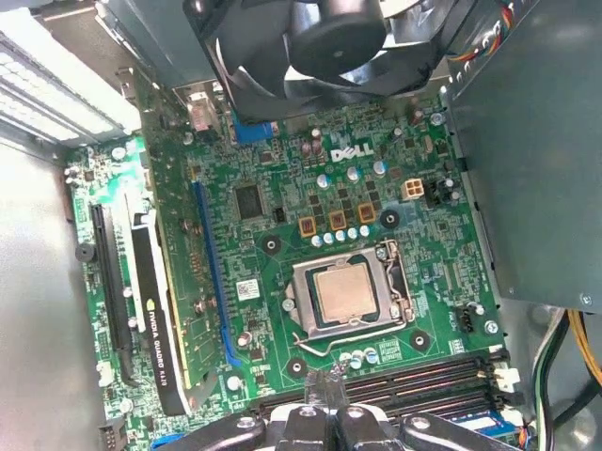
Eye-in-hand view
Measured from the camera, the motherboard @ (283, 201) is 233 millimeters away.
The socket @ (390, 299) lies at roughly 222 millimeters from the camera.
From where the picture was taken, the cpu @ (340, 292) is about 221 millimeters away.
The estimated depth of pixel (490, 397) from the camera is 208 millimeters.
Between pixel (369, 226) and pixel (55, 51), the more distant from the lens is pixel (369, 226).
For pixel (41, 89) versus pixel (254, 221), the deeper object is pixel (254, 221).
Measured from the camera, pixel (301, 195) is 233 millimeters away.
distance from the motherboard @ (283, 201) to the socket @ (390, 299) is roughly 88 millimeters
